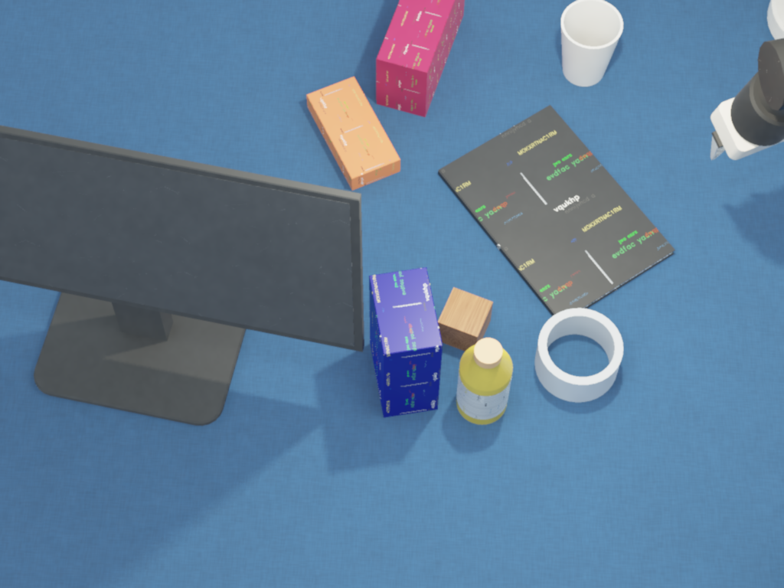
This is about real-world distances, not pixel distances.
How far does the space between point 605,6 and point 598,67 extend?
7.4cm

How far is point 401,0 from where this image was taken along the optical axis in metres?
1.996

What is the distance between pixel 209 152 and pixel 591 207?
1.533 feet

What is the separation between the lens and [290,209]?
5.008ft

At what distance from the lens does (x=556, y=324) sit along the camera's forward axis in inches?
72.99

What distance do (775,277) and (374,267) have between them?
1.544 feet

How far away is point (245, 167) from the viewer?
6.559 feet

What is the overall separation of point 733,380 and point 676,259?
0.164 m

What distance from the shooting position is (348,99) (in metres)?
2.012

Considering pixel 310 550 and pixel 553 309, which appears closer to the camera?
pixel 310 550

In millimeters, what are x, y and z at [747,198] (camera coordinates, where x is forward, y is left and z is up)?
(1983, -428, 115)

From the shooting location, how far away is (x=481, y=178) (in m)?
1.982

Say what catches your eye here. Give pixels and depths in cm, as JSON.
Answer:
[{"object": "box", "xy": [353, 133], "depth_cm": 198.9}]

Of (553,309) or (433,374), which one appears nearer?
(433,374)

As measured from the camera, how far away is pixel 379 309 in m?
1.724

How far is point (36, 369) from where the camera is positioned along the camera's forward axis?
1863mm

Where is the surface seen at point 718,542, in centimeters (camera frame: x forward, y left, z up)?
(178.5, -35.3, -26.9)

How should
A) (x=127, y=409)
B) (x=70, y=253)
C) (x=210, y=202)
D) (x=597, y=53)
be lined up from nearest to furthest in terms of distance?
(x=210, y=202) → (x=70, y=253) → (x=127, y=409) → (x=597, y=53)
